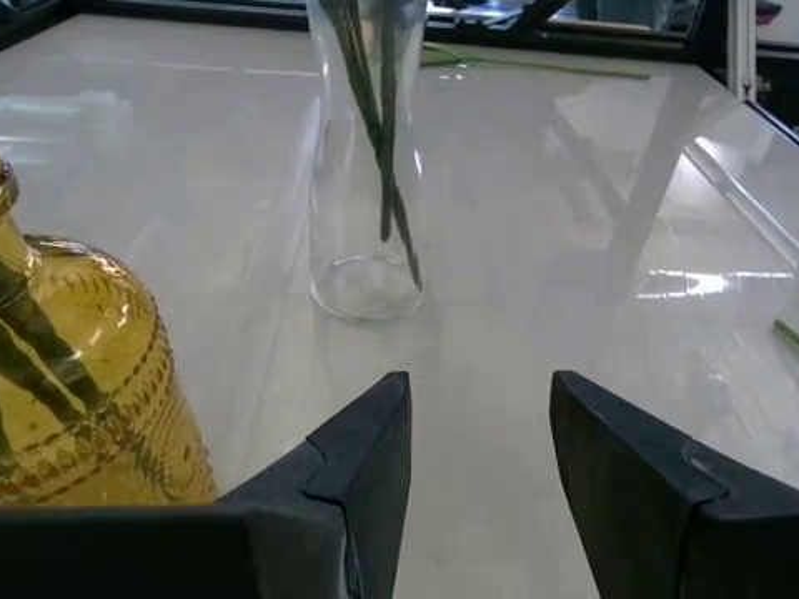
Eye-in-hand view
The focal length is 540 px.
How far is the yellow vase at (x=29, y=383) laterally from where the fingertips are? left by 8.8 cm
